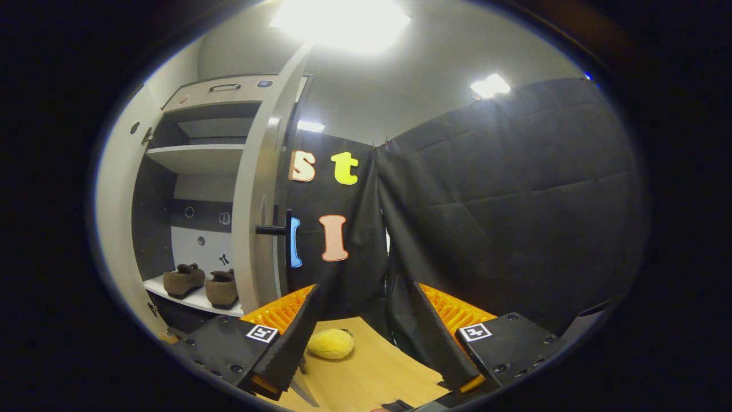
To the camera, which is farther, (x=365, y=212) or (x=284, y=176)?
(x=365, y=212)

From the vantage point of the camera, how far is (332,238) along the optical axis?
1.231 metres

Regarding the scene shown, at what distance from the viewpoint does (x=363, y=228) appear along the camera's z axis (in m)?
1.335

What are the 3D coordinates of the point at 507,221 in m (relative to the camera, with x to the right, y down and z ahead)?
(0.543, 0.046, 0.561)

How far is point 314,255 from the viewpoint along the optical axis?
1149 millimetres

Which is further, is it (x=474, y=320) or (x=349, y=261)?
(x=349, y=261)

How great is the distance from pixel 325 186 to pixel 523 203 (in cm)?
119.0

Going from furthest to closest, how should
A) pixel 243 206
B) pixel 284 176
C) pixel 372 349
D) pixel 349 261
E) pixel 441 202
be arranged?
pixel 349 261
pixel 441 202
pixel 372 349
pixel 284 176
pixel 243 206

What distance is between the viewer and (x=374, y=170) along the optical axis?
1.488 m

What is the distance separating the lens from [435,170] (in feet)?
3.051

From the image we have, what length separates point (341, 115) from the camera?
136.7 centimetres

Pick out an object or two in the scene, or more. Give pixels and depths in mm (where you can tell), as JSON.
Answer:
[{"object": "wood floor", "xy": [372, 372]}, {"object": "fuzzy yellow ball", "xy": [330, 343], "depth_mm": 510}]

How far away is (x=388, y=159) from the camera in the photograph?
1.354m

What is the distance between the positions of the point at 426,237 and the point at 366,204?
1.943 feet

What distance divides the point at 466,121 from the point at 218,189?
1168 mm

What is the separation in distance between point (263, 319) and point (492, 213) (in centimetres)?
79.6

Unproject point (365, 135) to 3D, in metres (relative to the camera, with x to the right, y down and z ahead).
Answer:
(-0.019, -0.758, 1.500)

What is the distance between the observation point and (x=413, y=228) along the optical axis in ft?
3.463
